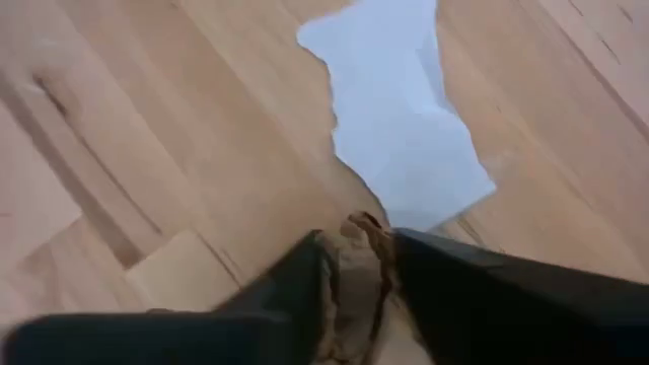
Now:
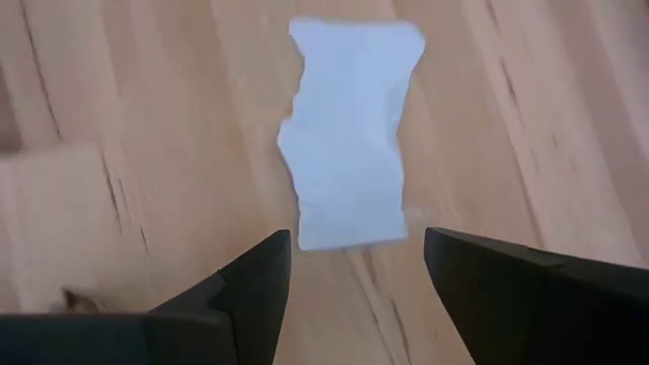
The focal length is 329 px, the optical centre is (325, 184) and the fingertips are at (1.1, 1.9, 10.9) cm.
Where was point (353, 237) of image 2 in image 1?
[442, 209]
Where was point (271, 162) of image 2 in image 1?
[336, 172]
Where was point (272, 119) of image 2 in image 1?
[321, 133]
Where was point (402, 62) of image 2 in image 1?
[419, 20]
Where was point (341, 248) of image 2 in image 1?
[438, 225]
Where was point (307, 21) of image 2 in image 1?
[313, 24]
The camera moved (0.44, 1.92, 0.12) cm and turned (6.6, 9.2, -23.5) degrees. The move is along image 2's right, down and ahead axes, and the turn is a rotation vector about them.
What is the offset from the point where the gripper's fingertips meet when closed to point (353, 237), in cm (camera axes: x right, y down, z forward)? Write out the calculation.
In image 1: (442, 209)
Lens distortion: small
Corrected for the turn = (442, 209) rotated by (-6.6, -9.2, 23.5) degrees = (362, 279)
Shift in y = 279 - 237 = 42 px
Pixels from centre = 279 - 184 = 95 px
Depth = (focal length × move down - pixels from centre × move ahead) / shift = (329 × 1.92 - 95 × 0.12) / 42 = (631.68 - 11.4) / 42 = 620.28 / 42 = 14.8 cm
Right of the camera = (x - centre x) × depth / focal length = (353 - 325) × 14.8 / 329 = 1.3 cm
Down from the camera = (y - centre y) × depth / focal length = (237 - 184) × 14.8 / 329 = 2.4 cm
From the fingertips = (right, down, depth) - fingertips = (1.3, 2.4, 14.8) - (1.1, 1.9, 10.9) = (0.2, 0.5, 3.9) cm
Is that point where the fingertips would close? no
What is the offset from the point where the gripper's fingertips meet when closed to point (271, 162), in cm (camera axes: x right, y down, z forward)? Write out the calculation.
In image 1: (336, 172)
Lens distortion: small
Corrected for the turn = (336, 172) rotated by (-6.6, -9.2, 23.5) degrees = (281, 204)
Shift in y = 204 - 162 = 42 px
Pixels from centre = 204 - 184 = 20 px
Depth = (focal length × move down - pixels from centre × move ahead) / shift = (329 × 1.92 - 20 × 0.12) / 42 = (631.68 - 2.4) / 42 = 629.28 / 42 = 15.0 cm
Right of the camera = (x - centre x) × depth / focal length = (271 - 325) × 15.0 / 329 = -2.5 cm
Down from the camera = (y - centre y) × depth / focal length = (162 - 184) × 15.0 / 329 = -1.0 cm
From the fingertips = (right, down, depth) - fingertips = (-2.5, -1.0, 15.0) - (1.1, 1.9, 10.9) = (-3.6, -2.9, 4.1) cm
Is that point where the fingertips would close? no
